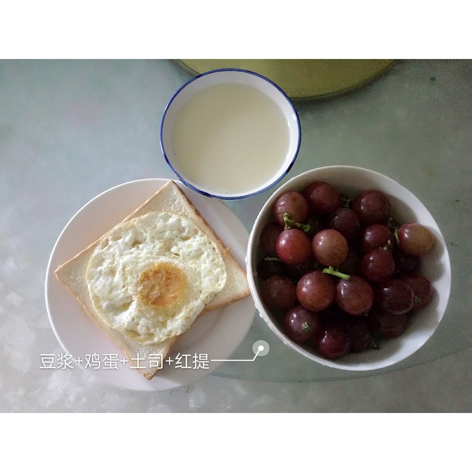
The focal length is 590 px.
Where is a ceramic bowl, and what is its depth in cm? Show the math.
Pixel: (428, 266)
Endpoints: (311, 170), (414, 351)
Span in the image = √((414 − 311)² + (351 − 170)²) = 208 px
Physical span ≈ 13.7 cm
Distance = focal length × physical span ÷ span in the image = 590 × 13.7 ÷ 208 = 38.9 cm
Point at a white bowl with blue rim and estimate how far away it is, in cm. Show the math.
Pixel: (248, 169)
Endpoints: (160, 126), (299, 144)
Span in the image = √((299 − 160)² + (144 − 126)²) = 140 px
Physical span ≈ 11.2 cm
Distance = focal length × physical span ÷ span in the image = 590 × 11.2 ÷ 140 = 47.2 cm
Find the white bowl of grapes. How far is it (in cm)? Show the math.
Pixel: (348, 267)
Endpoints: (276, 191), (425, 348)
Span in the image = √((425 − 276)² + (348 − 191)²) = 216 px
Physical span ≈ 14.2 cm
Distance = focal length × physical span ÷ span in the image = 590 × 14.2 ÷ 216 = 38.8 cm
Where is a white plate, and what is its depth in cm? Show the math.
Pixel: (202, 331)
Endpoints: (70, 222), (219, 363)
Span in the image = √((219 − 70)² + (363 − 222)²) = 205 px
Physical span ≈ 16.3 cm
Distance = focal length × physical span ÷ span in the image = 590 × 16.3 ÷ 205 = 46.9 cm
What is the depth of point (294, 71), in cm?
50.7
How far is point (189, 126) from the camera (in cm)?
48.0
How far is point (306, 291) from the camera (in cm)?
37.5
